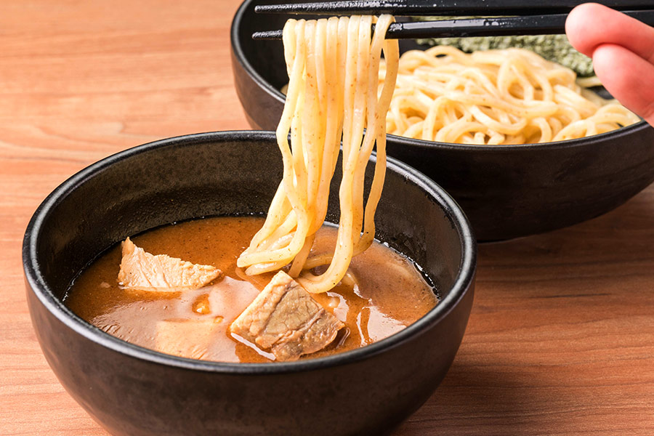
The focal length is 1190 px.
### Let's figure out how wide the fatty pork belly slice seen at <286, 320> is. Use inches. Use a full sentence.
The real-world width of the fatty pork belly slice seen at <286, 320> is close to 1.3 in.

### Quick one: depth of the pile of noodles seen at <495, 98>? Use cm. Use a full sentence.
Seen from the camera, the pile of noodles seen at <495, 98> lies at a depth of 52.4 cm.

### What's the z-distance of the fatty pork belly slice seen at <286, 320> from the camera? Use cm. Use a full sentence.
Seen from the camera, the fatty pork belly slice seen at <286, 320> lies at a depth of 39.1 cm.

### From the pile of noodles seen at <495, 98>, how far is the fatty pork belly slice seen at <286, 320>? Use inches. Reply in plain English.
Straight-line distance, the pile of noodles seen at <495, 98> to the fatty pork belly slice seen at <286, 320>: 7.2 in.

